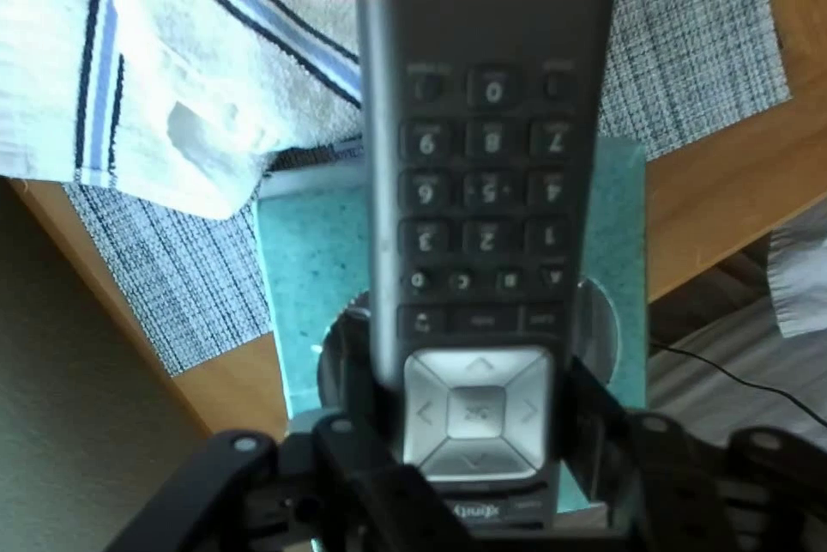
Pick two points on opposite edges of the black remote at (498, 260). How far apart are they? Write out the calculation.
Actual size ≈ 4.3 cm
Edges: (371, 260), (579, 260)
Apparent size = 579 − 371 = 208 px
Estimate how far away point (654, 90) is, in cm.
29.9
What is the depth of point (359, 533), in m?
0.102
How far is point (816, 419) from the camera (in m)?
0.505
